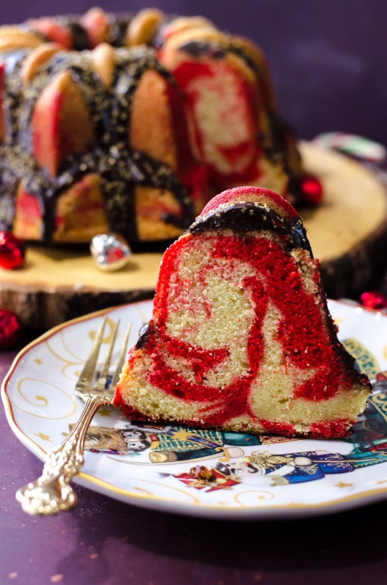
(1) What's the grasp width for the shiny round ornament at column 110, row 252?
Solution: 0.023 m.
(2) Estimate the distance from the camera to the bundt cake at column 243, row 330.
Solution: 0.435 m.
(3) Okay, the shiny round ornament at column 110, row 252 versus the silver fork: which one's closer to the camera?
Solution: The silver fork.
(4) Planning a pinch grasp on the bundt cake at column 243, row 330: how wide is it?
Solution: 0.098 m.
